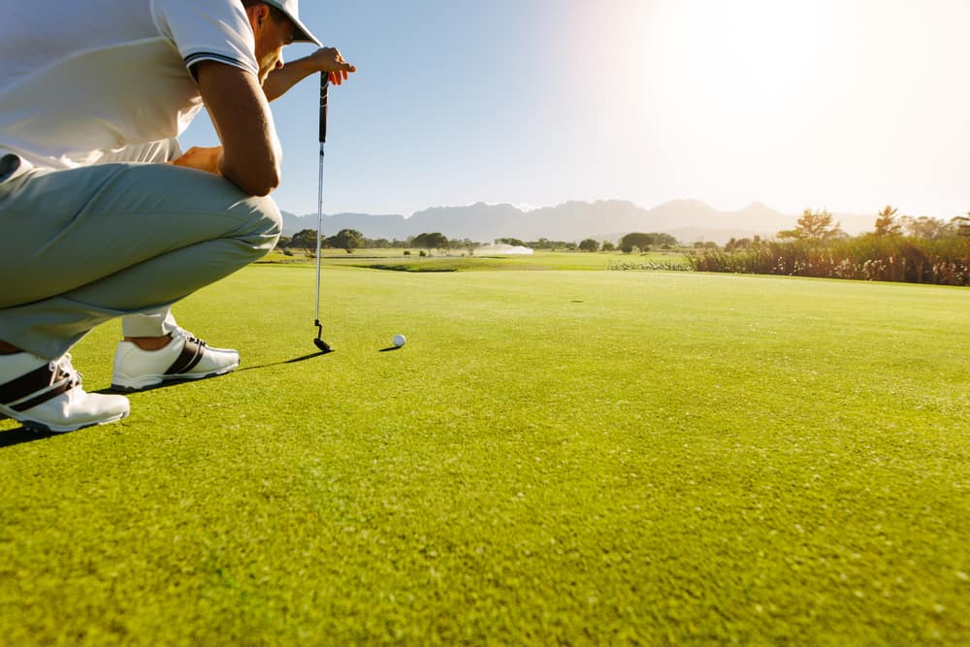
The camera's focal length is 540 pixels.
[INFO] the white golf shoe at (170, 363) span across: 0.12 m
[INFO] longest side of the white golf shoe at (170, 363): 0.33 m
